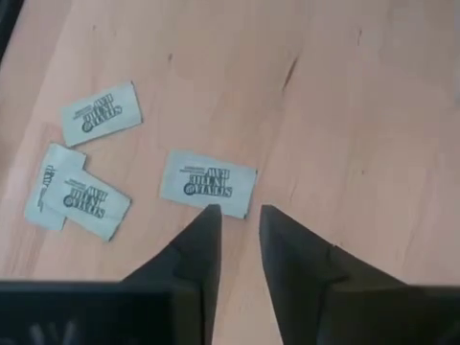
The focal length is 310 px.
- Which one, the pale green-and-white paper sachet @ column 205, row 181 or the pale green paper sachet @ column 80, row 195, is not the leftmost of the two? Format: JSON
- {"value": "the pale green-and-white paper sachet"}
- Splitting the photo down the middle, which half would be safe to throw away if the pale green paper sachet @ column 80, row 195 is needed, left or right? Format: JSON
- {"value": "right"}
